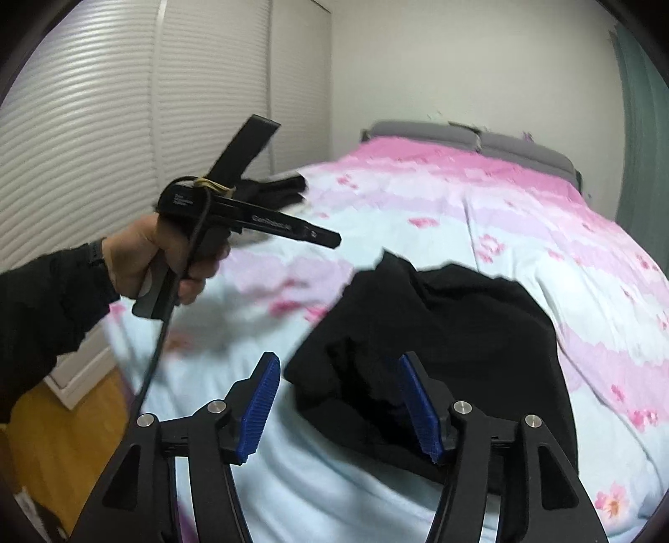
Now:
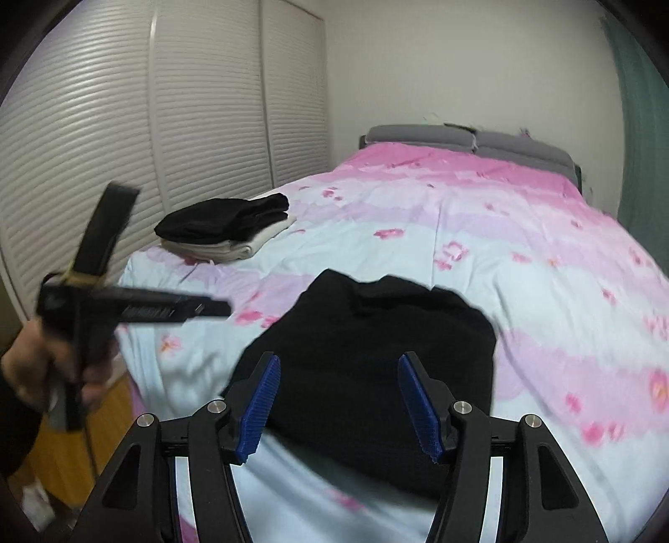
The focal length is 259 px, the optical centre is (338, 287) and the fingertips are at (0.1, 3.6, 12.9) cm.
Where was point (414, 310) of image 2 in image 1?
[487, 301]
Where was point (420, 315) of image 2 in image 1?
[494, 306]
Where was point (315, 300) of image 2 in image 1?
[377, 287]
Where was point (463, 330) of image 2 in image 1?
[534, 322]
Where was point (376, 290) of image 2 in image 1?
[440, 278]
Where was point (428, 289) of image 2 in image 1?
[491, 279]
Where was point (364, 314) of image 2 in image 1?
[433, 303]
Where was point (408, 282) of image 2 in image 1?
[472, 271]
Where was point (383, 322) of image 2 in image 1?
[452, 311]
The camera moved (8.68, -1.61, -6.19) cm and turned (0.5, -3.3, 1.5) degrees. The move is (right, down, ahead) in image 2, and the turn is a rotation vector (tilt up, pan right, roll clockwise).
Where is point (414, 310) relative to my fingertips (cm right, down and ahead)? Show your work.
Match in image 1: (487, 301)
Lens distortion: too large to triangulate
Depth ≈ 32.9 cm
Right of the camera ≈ 9.9 cm
Down from the camera ≈ 3.0 cm
Offset = (right, down, depth) - fingertips = (9.9, 3.0, 32.9) - (0.1, 3.6, 12.9) = (9.8, -0.6, 20.0) cm
Would the fingertips close on that exact spot? no
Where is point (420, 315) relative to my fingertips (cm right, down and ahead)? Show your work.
Match in image 1: (494, 306)
Lens distortion: too large to triangulate
Depth ≈ 32.2 cm
Right of the camera ≈ 10.6 cm
Down from the camera ≈ 3.6 cm
Offset = (right, down, depth) - fingertips = (10.6, 3.6, 32.2) - (0.1, 3.6, 12.9) = (10.5, 0.0, 19.3) cm
Would the fingertips close on that exact spot? no
